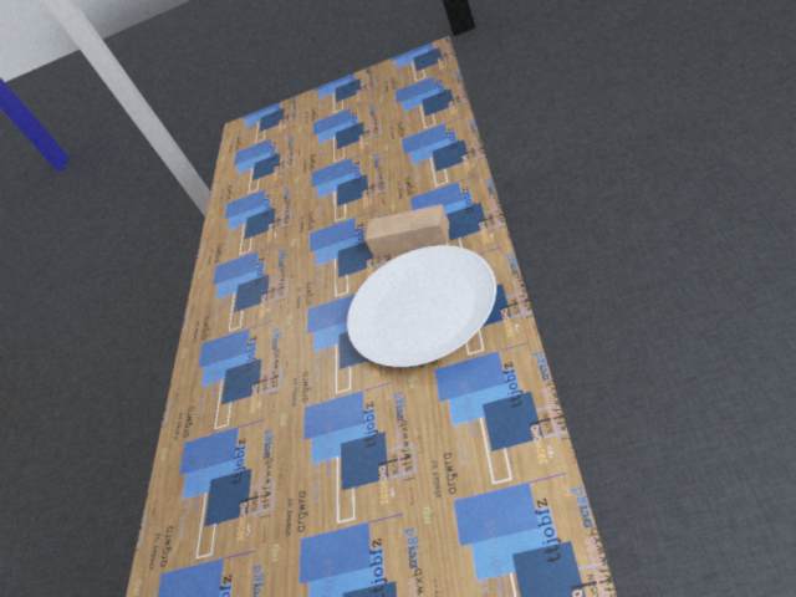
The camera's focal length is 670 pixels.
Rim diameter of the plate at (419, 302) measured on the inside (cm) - 23cm
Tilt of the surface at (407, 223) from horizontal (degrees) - 0 degrees
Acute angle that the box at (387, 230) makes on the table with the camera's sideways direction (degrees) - 6 degrees
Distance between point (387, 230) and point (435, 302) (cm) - 17cm
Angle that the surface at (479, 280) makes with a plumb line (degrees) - 66 degrees
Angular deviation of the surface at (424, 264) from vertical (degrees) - 67 degrees
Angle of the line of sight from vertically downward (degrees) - 47 degrees
